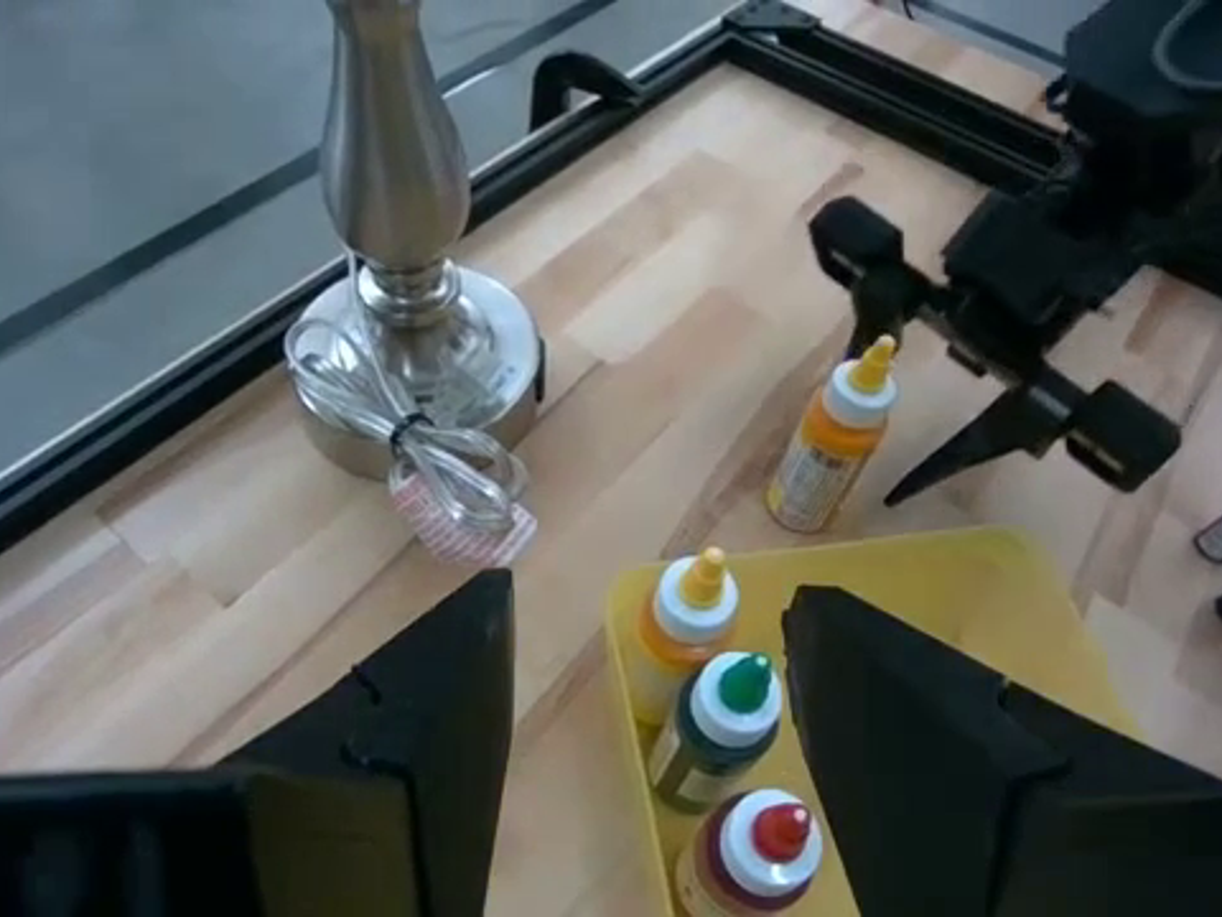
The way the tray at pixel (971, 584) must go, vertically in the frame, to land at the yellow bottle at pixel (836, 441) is up.
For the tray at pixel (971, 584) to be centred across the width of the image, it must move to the left.
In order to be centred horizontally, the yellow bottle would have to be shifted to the left.
